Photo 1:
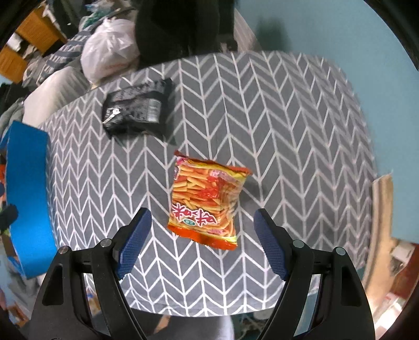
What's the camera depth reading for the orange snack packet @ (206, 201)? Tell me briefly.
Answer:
Roughly 143 mm.
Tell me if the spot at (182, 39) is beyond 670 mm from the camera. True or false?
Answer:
false
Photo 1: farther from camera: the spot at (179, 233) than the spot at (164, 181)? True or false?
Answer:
false
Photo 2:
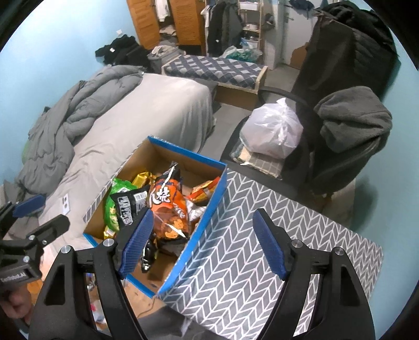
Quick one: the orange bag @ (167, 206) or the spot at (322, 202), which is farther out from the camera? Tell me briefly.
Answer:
The spot at (322, 202) is further.
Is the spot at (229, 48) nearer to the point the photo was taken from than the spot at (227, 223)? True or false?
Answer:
false
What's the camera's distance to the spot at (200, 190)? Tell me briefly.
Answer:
340 mm, roughly.
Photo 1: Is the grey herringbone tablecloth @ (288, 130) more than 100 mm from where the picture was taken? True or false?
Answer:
true
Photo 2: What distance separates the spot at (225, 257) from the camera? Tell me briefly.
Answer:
The camera is 332 mm from the spot at (225, 257).
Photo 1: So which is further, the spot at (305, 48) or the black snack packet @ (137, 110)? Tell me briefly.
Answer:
Probably the spot at (305, 48).
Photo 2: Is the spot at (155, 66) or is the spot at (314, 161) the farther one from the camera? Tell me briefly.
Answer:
That would be the spot at (155, 66).
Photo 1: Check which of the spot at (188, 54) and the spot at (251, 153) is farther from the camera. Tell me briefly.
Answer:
The spot at (188, 54), by depth.
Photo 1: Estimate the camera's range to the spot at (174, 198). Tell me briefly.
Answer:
About 154 mm.
